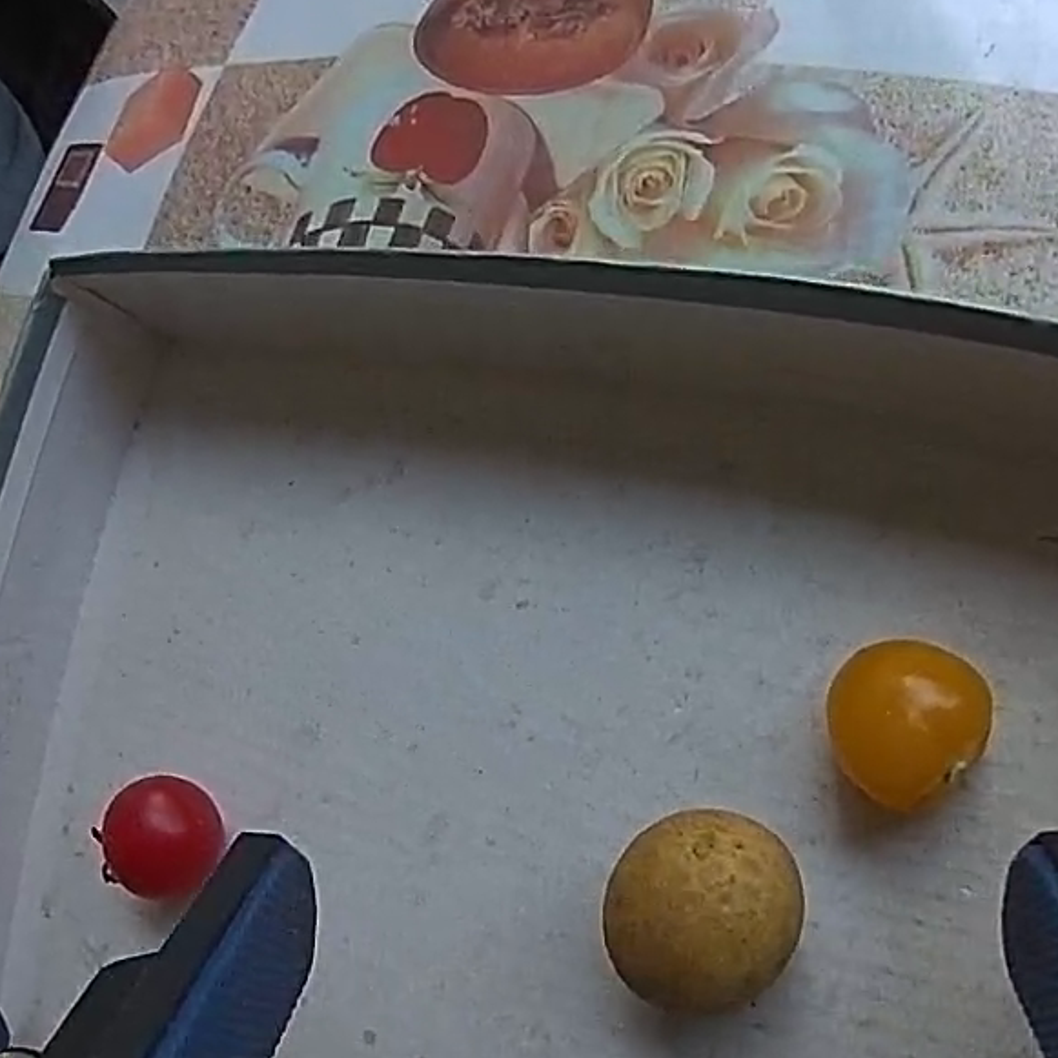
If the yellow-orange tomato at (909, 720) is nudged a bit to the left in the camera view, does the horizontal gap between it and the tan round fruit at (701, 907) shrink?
yes
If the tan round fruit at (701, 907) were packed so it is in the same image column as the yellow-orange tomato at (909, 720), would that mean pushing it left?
no
